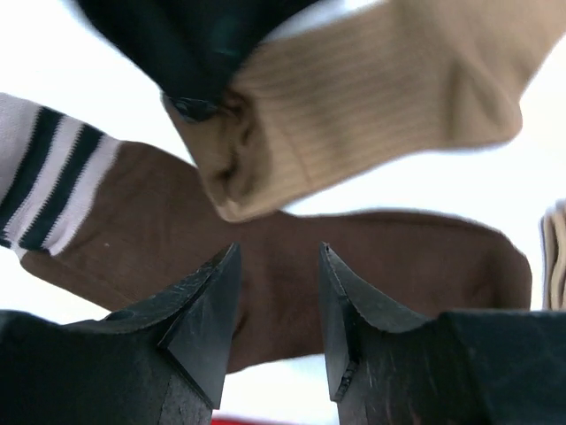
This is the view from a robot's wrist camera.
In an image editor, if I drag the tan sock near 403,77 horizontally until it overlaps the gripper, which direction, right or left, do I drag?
left

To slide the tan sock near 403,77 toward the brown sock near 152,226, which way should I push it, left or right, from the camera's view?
left

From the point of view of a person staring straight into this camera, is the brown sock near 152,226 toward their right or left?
right

